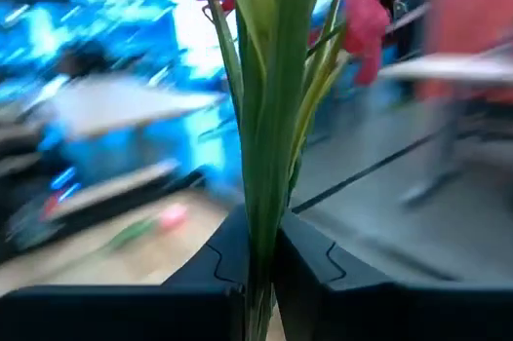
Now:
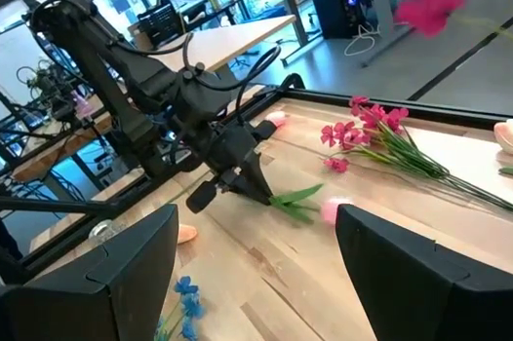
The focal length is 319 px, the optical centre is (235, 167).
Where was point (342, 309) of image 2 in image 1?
out of view
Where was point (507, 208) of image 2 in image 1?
out of view
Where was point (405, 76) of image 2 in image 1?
[304, 182]
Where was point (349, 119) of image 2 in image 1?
hidden
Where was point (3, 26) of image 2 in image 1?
out of view
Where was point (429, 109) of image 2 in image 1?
hidden
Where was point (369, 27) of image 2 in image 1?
hidden
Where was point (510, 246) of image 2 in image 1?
out of view
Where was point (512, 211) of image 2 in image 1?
out of view
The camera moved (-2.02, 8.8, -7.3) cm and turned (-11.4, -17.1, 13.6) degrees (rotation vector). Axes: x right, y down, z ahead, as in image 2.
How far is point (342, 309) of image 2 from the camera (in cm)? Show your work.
In image 1: out of view, so can't triangulate
Depth: about 32.5 cm
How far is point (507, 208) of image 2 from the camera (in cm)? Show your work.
In image 1: out of view, so can't triangulate
Depth: about 32.9 cm
